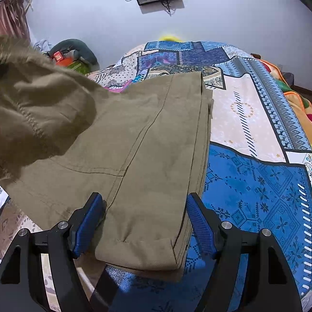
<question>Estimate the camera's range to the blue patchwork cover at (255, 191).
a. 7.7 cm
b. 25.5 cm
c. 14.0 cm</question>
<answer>c. 14.0 cm</answer>
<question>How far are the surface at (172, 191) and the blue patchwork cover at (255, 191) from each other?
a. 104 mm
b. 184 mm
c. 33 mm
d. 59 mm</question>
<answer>a. 104 mm</answer>
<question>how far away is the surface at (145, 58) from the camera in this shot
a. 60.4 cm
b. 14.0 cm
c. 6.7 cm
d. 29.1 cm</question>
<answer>a. 60.4 cm</answer>
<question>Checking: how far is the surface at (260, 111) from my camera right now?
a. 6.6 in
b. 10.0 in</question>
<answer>b. 10.0 in</answer>
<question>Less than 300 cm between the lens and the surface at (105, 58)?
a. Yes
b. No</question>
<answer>a. Yes</answer>
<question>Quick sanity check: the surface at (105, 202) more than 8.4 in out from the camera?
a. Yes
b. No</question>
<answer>b. No</answer>
